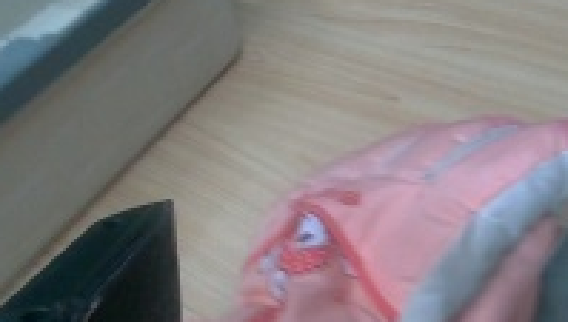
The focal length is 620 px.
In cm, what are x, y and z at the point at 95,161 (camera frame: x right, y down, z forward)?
(-9.3, 0.1, 32.3)

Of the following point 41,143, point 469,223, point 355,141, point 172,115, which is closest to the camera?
point 469,223

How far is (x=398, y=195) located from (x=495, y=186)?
29 millimetres

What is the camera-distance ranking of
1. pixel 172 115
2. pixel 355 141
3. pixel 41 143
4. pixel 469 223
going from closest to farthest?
pixel 469 223
pixel 41 143
pixel 355 141
pixel 172 115

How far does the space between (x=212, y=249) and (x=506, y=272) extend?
6.13 inches

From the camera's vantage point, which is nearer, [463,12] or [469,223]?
[469,223]

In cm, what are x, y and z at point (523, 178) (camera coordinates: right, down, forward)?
(7.2, 0.5, 18.0)

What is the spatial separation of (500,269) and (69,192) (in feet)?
0.721

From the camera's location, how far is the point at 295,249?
0.609 ft

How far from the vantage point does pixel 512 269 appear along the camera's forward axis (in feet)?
0.578

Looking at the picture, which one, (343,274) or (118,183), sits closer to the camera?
(343,274)

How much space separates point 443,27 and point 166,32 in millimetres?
161

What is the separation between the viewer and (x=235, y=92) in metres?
0.371

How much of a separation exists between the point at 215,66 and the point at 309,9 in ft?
0.266

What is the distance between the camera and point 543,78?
32.4 cm

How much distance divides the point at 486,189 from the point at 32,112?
0.198m

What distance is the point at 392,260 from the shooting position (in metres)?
0.169

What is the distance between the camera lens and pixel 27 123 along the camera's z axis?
28.2cm

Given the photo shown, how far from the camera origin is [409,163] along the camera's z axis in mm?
199

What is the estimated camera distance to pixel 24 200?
29.6cm

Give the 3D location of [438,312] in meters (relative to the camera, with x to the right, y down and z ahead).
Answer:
(0.042, 0.041, 0.161)

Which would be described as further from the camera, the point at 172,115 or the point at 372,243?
the point at 172,115

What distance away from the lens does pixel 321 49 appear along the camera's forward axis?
382mm
